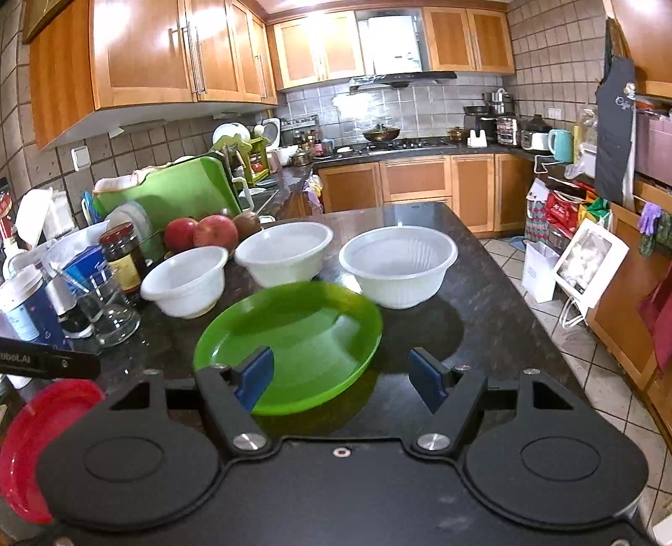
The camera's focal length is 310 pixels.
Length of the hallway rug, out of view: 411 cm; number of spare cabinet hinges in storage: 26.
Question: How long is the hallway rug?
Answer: The hallway rug is 411 cm long.

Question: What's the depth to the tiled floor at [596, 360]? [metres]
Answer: 1.21

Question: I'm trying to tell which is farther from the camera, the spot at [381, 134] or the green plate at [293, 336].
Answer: spot at [381, 134]

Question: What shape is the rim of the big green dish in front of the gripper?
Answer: Round

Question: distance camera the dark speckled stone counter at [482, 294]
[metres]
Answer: 0.33

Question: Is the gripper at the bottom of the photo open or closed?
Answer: Open

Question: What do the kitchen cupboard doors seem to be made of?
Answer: Wood

